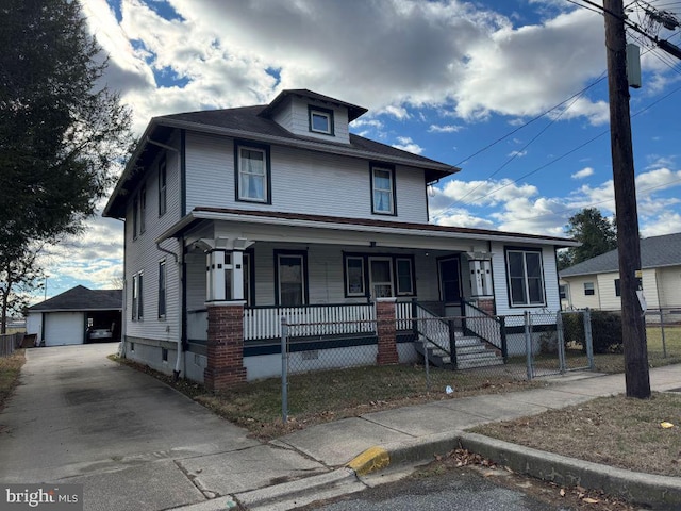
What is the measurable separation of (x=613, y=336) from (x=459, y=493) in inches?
465

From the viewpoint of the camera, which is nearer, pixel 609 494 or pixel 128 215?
pixel 609 494

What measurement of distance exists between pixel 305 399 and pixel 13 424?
4831mm

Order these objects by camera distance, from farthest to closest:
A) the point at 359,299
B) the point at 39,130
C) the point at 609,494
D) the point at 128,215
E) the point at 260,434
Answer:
the point at 128,215 → the point at 359,299 → the point at 39,130 → the point at 260,434 → the point at 609,494

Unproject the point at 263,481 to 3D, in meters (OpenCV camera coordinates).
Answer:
(-0.77, 2.25, 4.77)

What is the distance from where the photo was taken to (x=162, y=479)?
194 inches

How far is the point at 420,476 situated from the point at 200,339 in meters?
7.55

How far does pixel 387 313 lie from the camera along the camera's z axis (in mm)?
12234

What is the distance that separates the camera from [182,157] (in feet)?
40.4

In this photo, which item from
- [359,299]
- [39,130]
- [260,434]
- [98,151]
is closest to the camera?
[260,434]

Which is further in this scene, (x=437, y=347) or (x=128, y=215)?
(x=128, y=215)

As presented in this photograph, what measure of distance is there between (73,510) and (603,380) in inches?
367

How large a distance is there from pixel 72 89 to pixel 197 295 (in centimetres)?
548

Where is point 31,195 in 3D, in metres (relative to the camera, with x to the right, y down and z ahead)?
(-5.55, -1.08, 8.62)

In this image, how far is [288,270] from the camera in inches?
527

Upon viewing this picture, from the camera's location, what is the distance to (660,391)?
27.3 feet

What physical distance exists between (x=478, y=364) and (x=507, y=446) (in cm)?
678

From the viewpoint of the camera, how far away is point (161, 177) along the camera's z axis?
14469 mm

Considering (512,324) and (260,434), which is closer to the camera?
(260,434)

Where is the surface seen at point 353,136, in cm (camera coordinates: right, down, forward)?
(50, -443, 1794)

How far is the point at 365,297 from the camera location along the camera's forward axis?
14477 mm

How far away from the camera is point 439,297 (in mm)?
15578

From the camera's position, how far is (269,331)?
10945 millimetres
